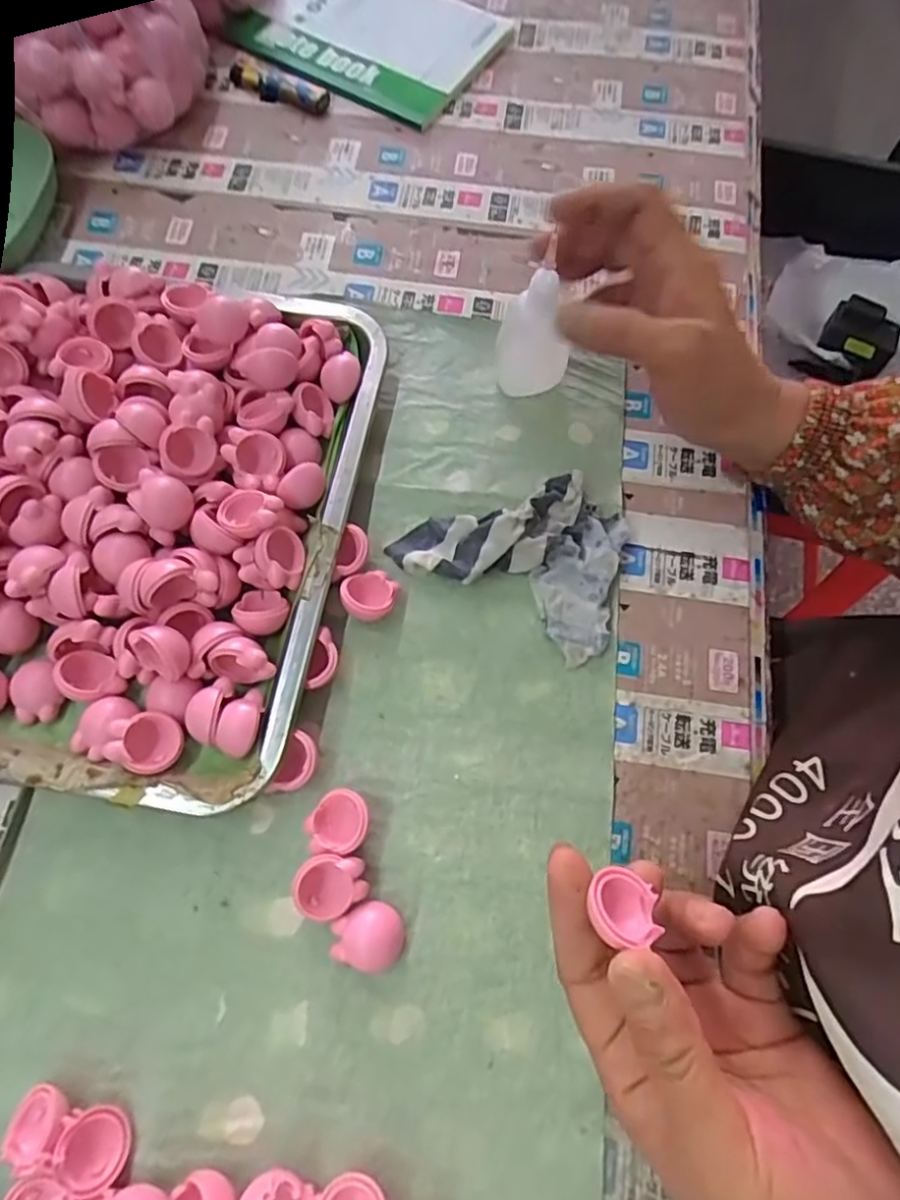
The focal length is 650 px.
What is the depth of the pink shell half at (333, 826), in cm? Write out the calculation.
Endpoints: (339, 788), (339, 856)
True size ≈ 3.3 cm
Apparent size = 856 - 788 = 68 px
Distance from the camera = focal length * true size / apparent size = 650 * 3.3 / 68 = 31.5 cm
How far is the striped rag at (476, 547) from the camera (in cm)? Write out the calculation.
Endpoints: (399, 538), (603, 654)
True size ≈ 13.2 cm
Apparent size = sqrt((603 - 399)^2 + (654 - 538)^2) = 235 px
Distance from the camera = focal length * true size / apparent size = 650 * 13.2 / 235 = 36.5 cm
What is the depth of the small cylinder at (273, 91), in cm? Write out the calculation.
Endpoints: (228, 73), (329, 104)
True size ≈ 8.1 cm
Apparent size = sqrt((329 - 228)^2 + (104 - 73)^2) = 106 px
Distance from the camera = focal length * true size / apparent size = 650 * 8.1 / 106 = 49.7 cm
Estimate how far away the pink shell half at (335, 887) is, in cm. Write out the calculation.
Endpoints: (292, 887), (368, 887)
True size ≈ 3.6 cm
Apparent size = 368 - 292 = 76 px
Distance from the camera = focal length * true size / apparent size = 650 * 3.6 / 76 = 30.8 cm
